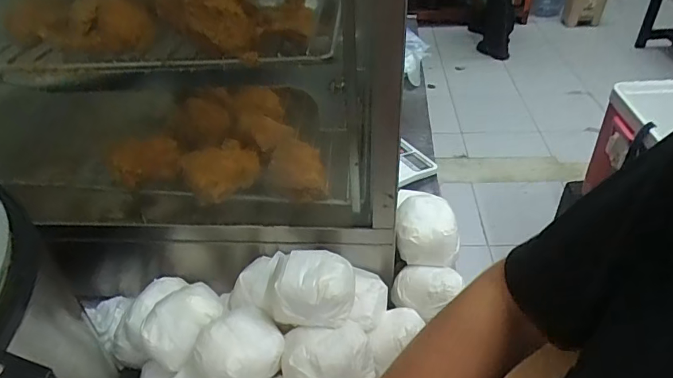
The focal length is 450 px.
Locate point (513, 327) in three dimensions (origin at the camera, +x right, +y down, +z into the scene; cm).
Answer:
(13.2, 10.4, 33.9)

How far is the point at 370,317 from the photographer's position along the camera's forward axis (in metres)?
0.480

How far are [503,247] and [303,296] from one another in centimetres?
156.2

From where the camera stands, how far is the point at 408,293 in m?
0.524

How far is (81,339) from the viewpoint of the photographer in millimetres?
432

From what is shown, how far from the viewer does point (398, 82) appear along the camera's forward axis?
501 mm

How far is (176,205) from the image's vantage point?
1.962 feet

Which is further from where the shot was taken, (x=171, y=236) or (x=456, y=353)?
(x=171, y=236)

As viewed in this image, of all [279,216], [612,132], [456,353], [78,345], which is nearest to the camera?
[456,353]

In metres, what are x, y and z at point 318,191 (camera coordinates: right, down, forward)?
(-0.020, 0.002, 0.502)

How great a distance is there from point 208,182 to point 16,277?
226mm

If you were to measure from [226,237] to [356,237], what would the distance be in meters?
0.153

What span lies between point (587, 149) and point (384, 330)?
7.161 feet

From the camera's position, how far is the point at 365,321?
1.568 ft

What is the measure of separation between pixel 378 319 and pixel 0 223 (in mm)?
345

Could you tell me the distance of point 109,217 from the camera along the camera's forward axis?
589 millimetres

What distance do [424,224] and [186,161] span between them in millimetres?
280

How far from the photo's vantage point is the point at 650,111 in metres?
1.079

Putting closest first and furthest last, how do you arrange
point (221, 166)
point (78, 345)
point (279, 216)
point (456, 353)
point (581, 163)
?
point (456, 353), point (78, 345), point (221, 166), point (279, 216), point (581, 163)

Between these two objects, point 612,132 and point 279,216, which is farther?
point 612,132

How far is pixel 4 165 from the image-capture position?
2.376 feet

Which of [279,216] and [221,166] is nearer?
[221,166]

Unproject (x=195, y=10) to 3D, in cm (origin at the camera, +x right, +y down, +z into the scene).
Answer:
(-12.0, -15.2, 38.7)
